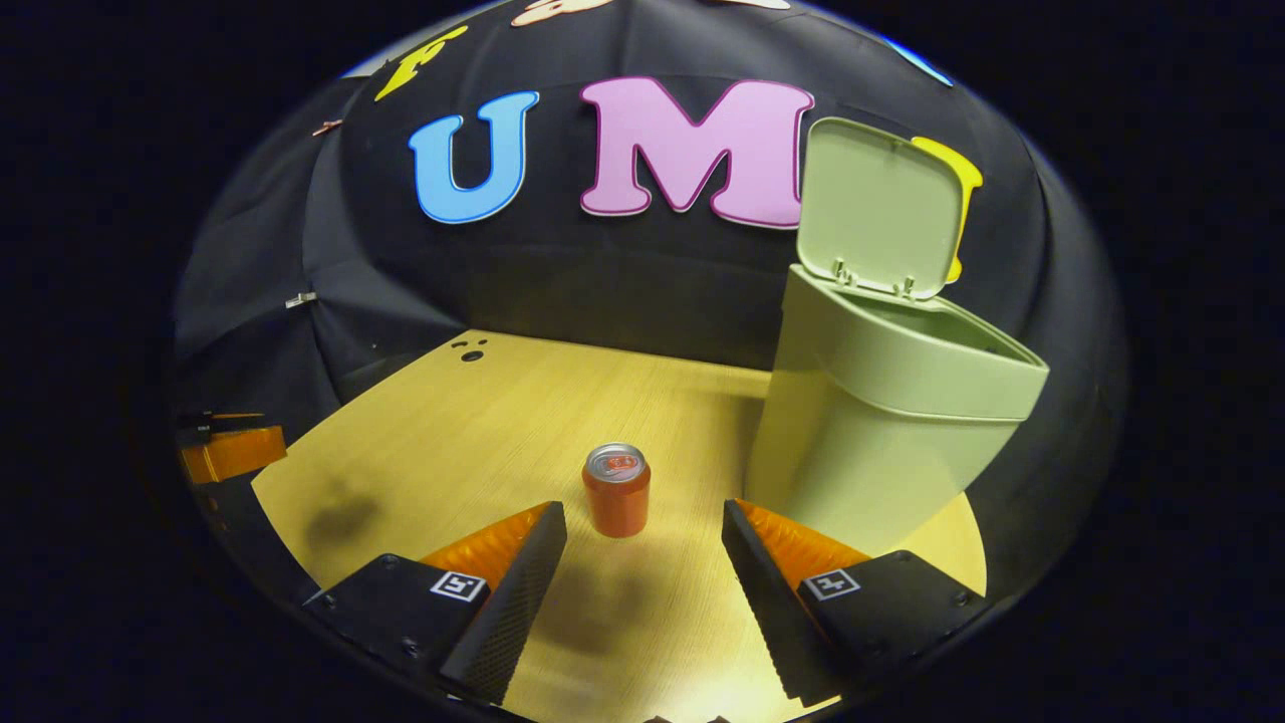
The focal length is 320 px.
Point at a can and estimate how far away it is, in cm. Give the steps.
Location: (617, 473)
Endpoints: (586, 490), (648, 490)
Apparent span = 648 - 586 = 62 px
True span ≈ 5.4 cm
Distance = focal length * true span / apparent span = 320 * 5.4 / 62 = 27.9 cm
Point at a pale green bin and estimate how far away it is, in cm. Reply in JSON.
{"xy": [904, 390], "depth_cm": 12.7}
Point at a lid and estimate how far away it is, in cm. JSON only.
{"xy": [871, 199], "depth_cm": 20.9}
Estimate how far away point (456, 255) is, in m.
0.585
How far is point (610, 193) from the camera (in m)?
0.436
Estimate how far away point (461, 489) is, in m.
0.344
